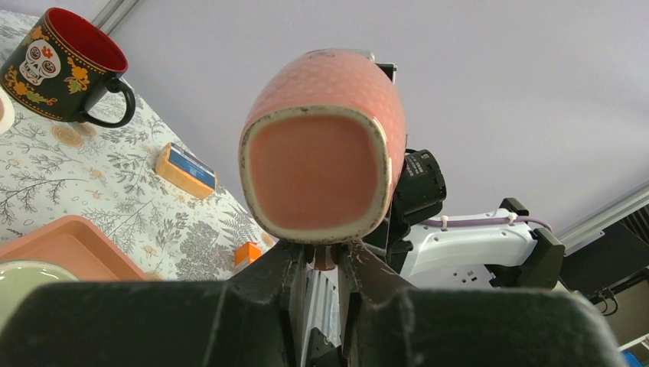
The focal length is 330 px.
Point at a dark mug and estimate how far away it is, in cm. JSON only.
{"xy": [66, 65], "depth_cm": 41.0}
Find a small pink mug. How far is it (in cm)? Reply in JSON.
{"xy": [323, 141], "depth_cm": 9.5}
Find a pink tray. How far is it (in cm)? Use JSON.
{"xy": [68, 244], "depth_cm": 34.6}
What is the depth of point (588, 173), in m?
0.743
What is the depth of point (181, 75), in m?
0.731
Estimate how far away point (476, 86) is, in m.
0.702
